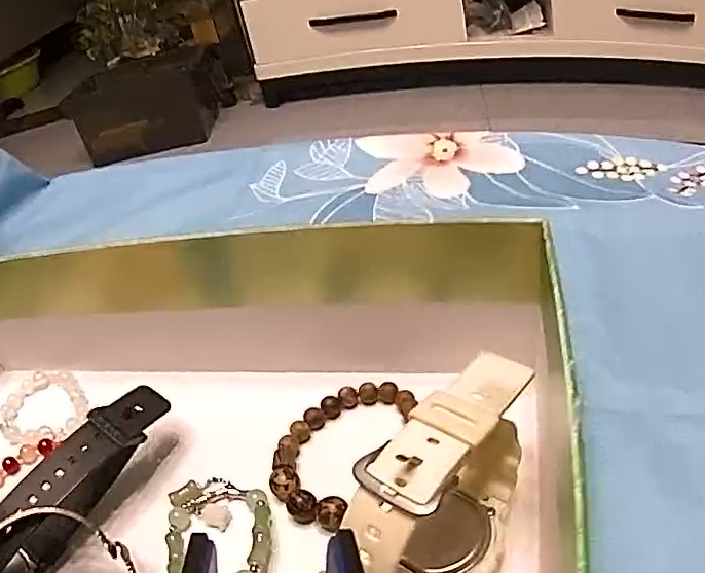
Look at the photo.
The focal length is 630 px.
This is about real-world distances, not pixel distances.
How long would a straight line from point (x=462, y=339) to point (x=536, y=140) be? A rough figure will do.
About 22 cm, straight-line.
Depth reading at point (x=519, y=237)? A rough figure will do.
Around 21 cm.
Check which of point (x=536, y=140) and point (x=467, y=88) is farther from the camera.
Point (x=467, y=88) is the more distant one.
